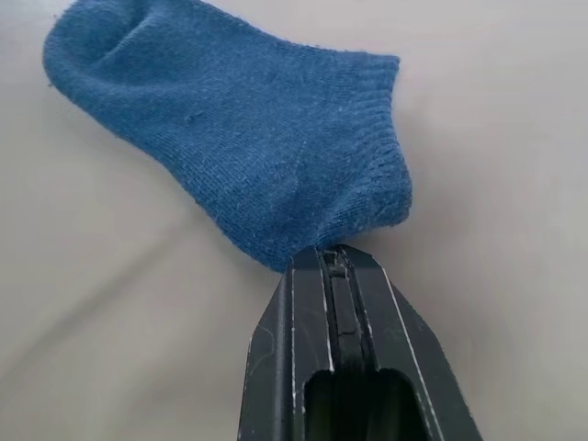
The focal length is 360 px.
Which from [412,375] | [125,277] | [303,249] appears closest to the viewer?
[412,375]

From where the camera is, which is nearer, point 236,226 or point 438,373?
point 438,373

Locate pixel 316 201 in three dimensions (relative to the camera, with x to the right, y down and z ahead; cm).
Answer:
(0.7, -0.5, 9.9)

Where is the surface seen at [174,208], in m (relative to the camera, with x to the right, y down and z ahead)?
(-0.039, -0.004, 0.123)

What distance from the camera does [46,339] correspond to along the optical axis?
10.7cm

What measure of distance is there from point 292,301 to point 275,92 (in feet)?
0.26

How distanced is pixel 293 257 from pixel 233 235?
0.02 metres

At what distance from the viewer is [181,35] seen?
0.14 m

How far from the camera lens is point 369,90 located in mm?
113

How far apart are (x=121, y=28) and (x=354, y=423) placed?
0.15 meters

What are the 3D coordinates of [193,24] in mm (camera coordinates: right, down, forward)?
(-37, -75, 137)

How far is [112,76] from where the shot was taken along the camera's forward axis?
132 millimetres

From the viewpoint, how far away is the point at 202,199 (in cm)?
10.3

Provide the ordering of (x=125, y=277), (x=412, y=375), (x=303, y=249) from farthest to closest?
(x=125, y=277) > (x=303, y=249) > (x=412, y=375)

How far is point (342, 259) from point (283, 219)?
0.02m

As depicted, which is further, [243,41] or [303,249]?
[243,41]

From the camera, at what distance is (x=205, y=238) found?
11.8 centimetres

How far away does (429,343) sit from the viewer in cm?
6.1

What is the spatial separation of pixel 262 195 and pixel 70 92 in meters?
0.09

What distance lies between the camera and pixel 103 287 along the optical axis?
4.44 inches

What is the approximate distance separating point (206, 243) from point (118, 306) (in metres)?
0.03

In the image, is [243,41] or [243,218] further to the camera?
[243,41]

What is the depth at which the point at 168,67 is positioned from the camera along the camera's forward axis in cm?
13.2
